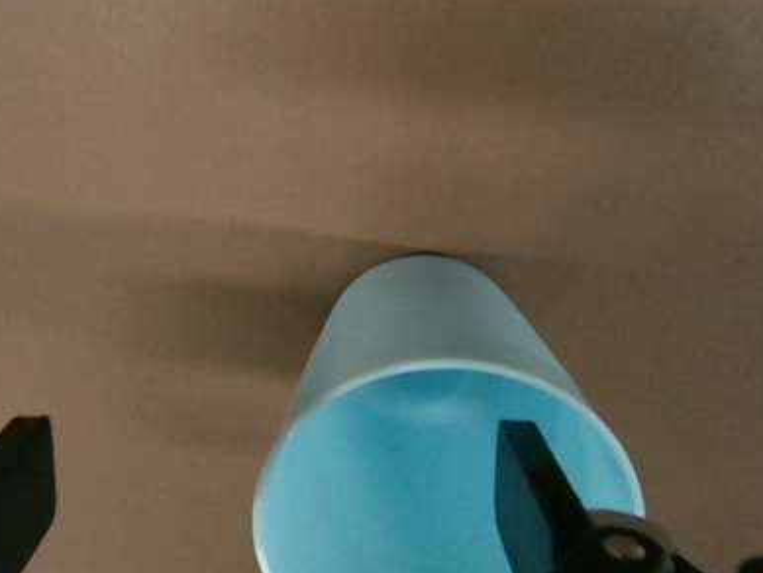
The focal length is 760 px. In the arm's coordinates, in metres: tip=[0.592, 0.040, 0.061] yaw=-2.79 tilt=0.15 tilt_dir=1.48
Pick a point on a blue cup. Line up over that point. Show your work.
Blue cup: at (379, 542)
Where the gripper would land: (274, 464)
Gap right in the picture ≈ 0.023 m
Gap up in the picture ≈ -0.030 m
Picture right, in the arm's axes = (cos(yaw), sin(yaw)) = (cos(-2.79), sin(-2.79)) = (-0.939, -0.344)
Picture up, in the arm's axes = (-sin(yaw), cos(yaw)) = (0.344, -0.939)
Move = gap right * picture right + gap up * picture up = 0.023 * (-0.939, -0.344) + (-0.030) * (0.344, -0.939) = (-0.032, 0.020) m
Goal = tip + move = (0.592, 0.040) + (-0.032, 0.020) = (0.560, 0.060) m
Length of the move = sqrt((-0.032)^2 + 0.020^2) = 0.038 m
Lined up already (within 0.02 m)? 0.038 >= 0.02, so no
